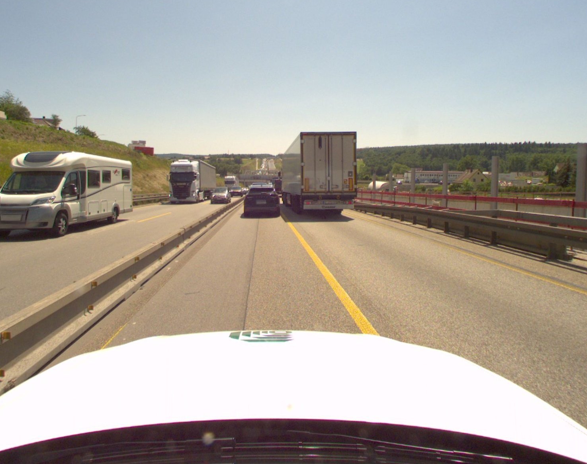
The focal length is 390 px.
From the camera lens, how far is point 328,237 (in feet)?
37.5

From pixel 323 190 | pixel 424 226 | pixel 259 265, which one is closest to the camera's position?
pixel 259 265

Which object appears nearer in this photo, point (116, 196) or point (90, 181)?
point (90, 181)

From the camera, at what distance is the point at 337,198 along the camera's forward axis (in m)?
19.0

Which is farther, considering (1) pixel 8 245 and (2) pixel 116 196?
(2) pixel 116 196

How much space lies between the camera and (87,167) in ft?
42.2

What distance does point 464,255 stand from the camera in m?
8.73

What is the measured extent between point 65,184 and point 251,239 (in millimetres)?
7206

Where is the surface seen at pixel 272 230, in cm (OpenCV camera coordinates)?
(-76, -9, 1329)

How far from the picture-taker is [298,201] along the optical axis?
2021cm

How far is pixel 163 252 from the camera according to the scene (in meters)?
7.40

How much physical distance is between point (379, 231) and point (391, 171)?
2214 cm

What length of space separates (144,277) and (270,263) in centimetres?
248

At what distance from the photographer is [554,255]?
8569 millimetres

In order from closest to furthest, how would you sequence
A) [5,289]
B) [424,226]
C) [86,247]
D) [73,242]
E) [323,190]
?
[5,289] < [86,247] < [73,242] < [424,226] < [323,190]

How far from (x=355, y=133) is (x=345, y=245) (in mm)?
9005

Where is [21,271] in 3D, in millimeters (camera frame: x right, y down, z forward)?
(-4939, 714, 6671)

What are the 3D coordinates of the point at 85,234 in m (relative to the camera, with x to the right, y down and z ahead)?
(-6.65, 0.09, 11.80)

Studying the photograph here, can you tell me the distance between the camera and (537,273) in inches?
279

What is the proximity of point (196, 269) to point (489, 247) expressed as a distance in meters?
6.99

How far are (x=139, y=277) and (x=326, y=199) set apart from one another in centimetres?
1618

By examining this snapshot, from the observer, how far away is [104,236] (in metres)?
11.3

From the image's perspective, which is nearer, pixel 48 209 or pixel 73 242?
pixel 73 242
